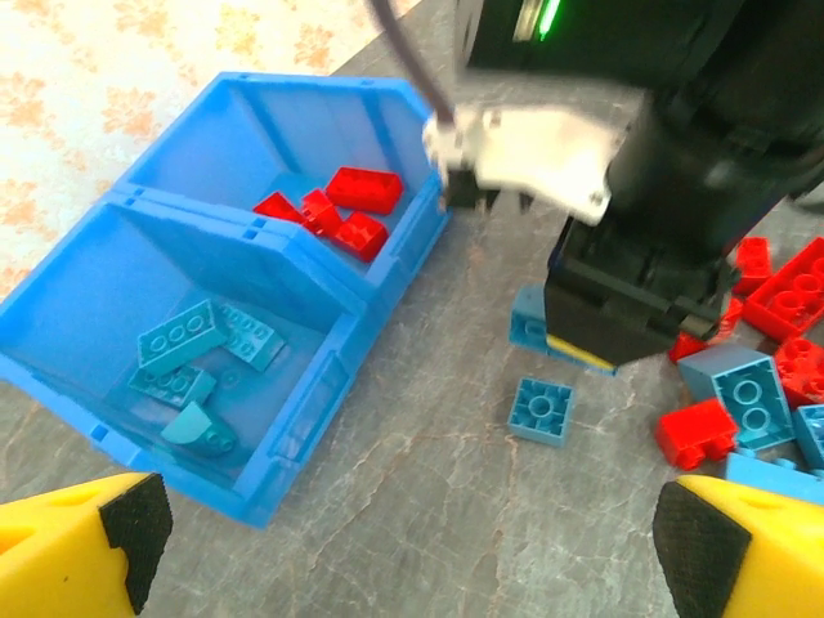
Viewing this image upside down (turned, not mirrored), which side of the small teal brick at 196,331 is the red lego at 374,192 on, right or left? left
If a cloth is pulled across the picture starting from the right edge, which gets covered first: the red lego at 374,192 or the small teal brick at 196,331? the red lego
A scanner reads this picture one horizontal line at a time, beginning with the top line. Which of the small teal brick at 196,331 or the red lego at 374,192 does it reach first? the red lego
